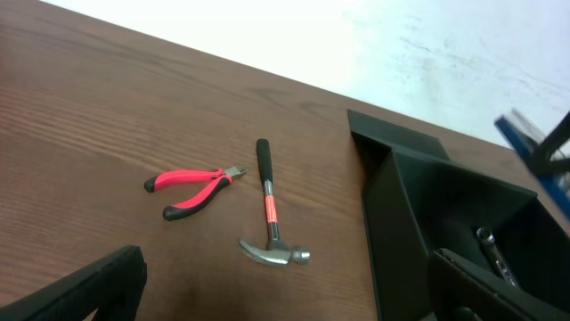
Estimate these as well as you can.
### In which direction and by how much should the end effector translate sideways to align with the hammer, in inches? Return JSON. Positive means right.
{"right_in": -0.4}

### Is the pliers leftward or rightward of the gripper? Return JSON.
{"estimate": "left"}

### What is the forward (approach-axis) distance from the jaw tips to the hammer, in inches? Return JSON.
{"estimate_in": 5.0}

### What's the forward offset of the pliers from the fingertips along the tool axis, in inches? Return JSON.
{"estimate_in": 5.9}

